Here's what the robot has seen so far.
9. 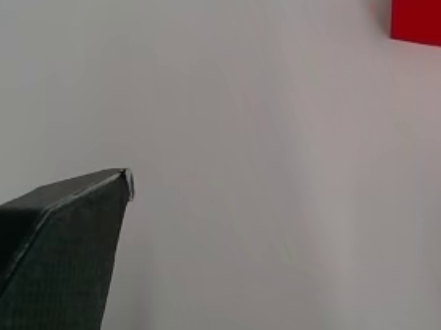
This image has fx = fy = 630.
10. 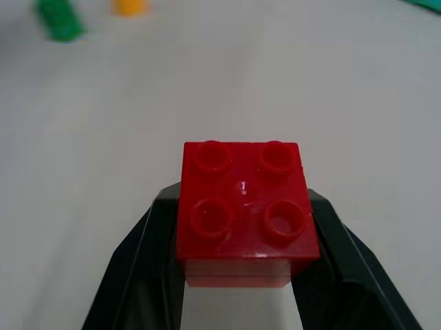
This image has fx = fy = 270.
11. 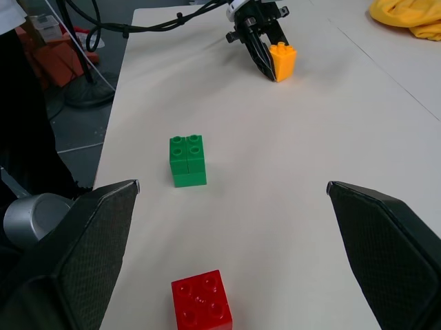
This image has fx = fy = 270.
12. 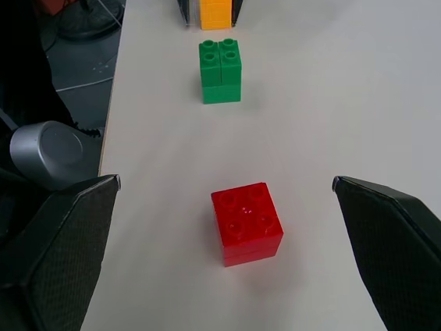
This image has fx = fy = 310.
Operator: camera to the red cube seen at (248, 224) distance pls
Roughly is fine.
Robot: Maybe 149 millimeters.
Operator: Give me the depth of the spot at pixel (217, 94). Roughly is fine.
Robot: 238 millimeters.
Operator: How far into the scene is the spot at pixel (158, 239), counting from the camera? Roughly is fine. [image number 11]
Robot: 218 millimeters.
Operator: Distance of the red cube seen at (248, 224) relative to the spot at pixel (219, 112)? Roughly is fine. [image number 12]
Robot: Looks like 118 millimeters.
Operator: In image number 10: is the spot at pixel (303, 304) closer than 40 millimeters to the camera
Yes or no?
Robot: no
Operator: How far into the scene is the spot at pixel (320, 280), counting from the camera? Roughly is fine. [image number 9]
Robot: It's roughly 139 millimeters from the lens.
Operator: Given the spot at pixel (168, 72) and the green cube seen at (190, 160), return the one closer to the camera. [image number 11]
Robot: The closer one is the green cube seen at (190, 160).
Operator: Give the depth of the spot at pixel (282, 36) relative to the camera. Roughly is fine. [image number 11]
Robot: Estimated at 384 millimeters.
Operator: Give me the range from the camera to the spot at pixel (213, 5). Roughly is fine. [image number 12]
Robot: Looks like 284 millimeters.
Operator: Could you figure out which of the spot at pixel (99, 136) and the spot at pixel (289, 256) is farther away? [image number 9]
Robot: The spot at pixel (99, 136) is farther.
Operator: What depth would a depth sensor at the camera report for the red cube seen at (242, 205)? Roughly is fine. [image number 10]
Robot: 67 millimeters.
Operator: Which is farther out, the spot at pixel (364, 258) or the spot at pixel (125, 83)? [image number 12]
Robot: The spot at pixel (125, 83) is further away.
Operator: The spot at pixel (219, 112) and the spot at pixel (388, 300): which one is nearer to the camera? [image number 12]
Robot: The spot at pixel (388, 300) sits closer.
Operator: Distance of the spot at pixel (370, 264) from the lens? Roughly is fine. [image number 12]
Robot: Maybe 83 millimeters.
